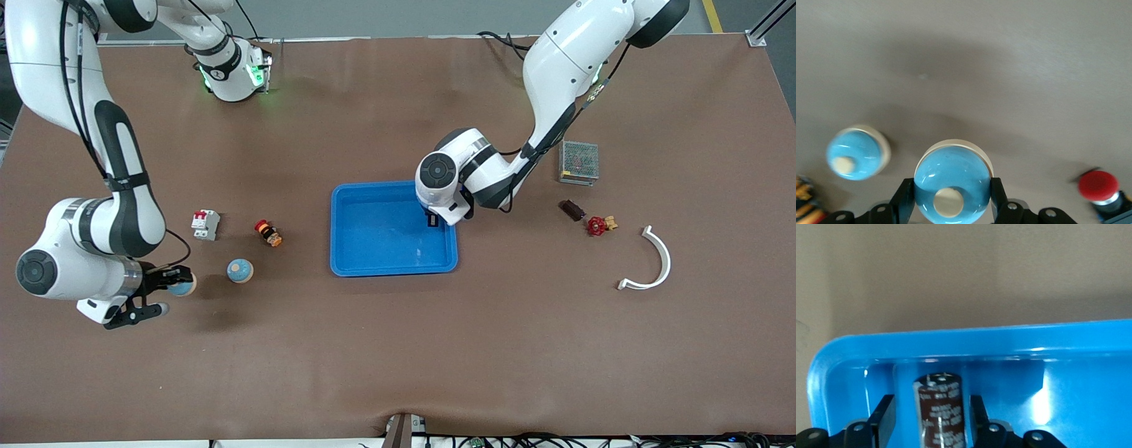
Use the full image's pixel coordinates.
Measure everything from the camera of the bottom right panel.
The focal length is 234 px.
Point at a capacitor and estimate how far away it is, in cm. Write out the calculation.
Position in the image: (943, 415)
Opposite edges: (918, 420), (963, 415)
Size in the image = sqrt((963 - 918)^2 + (420 - 415)^2) = 45 px
True size ≈ 2.7 cm
Distance = focal length * true size / size in the image = 234 * 2.7 / 45 = 14.0 cm
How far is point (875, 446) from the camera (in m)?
0.12
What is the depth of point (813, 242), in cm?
16.7
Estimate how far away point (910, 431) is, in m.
0.17
